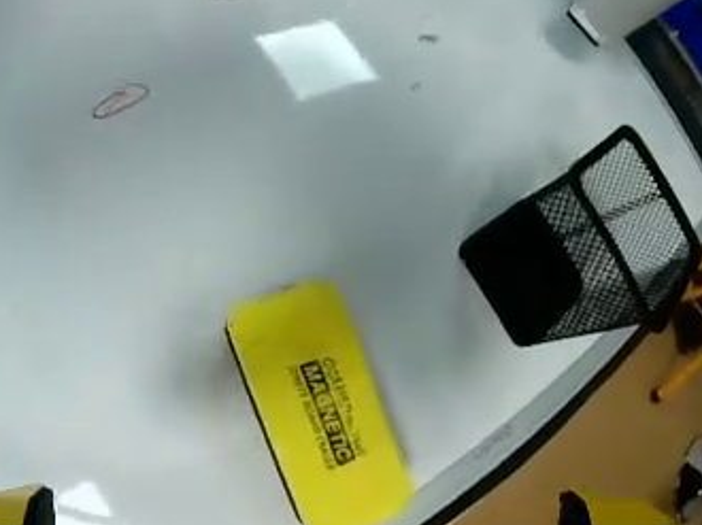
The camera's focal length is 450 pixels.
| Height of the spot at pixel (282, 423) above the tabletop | 0.026 metres |
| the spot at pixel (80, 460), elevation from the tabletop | 0.000 metres |
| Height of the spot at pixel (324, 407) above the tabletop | 0.027 metres |
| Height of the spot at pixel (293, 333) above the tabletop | 0.027 metres |
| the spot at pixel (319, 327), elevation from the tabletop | 0.027 metres |
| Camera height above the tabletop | 0.206 metres |
